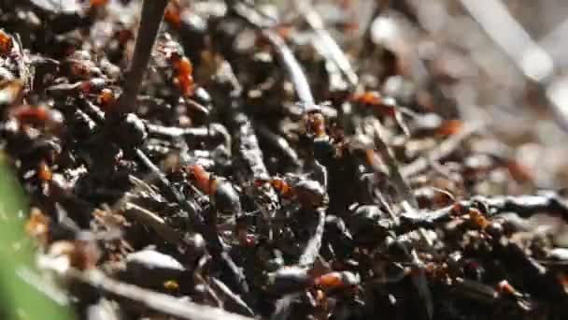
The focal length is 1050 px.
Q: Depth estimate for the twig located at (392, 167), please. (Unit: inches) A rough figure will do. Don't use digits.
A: Five inches
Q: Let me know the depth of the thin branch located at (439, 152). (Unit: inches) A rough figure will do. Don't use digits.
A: Six inches
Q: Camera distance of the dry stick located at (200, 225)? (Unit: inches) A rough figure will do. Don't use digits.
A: Five inches
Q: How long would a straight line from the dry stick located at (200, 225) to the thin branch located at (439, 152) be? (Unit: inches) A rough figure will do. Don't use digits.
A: Two inches
